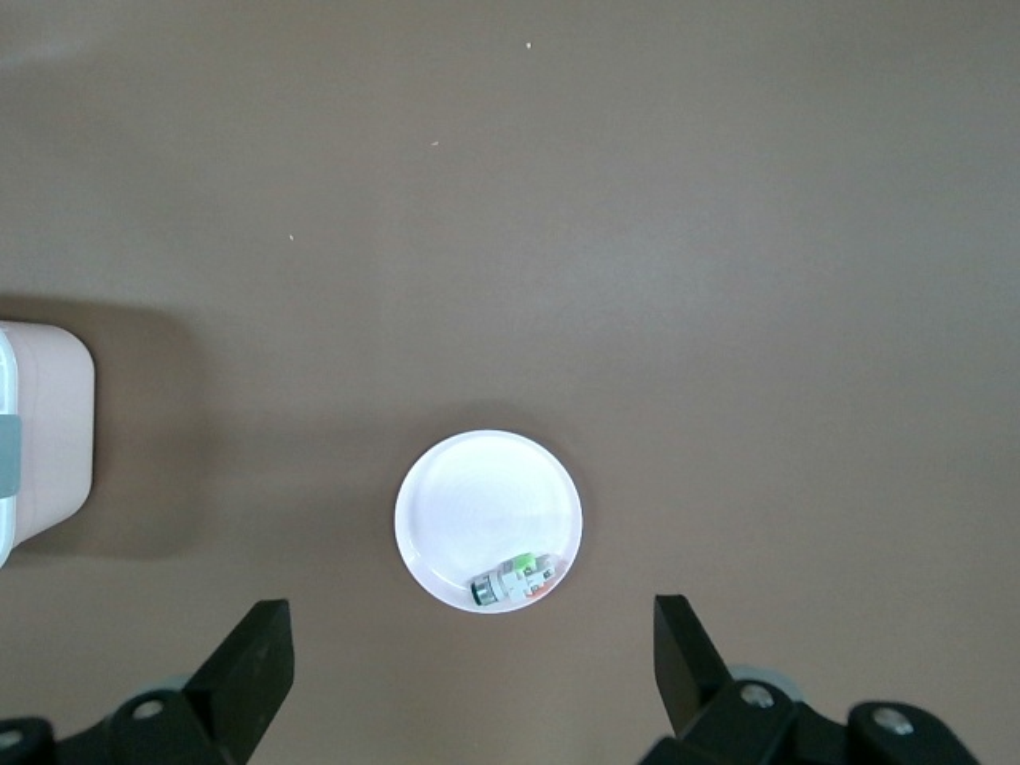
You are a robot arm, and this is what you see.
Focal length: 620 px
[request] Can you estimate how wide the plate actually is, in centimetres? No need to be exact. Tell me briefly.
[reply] The plate: about 18 cm.
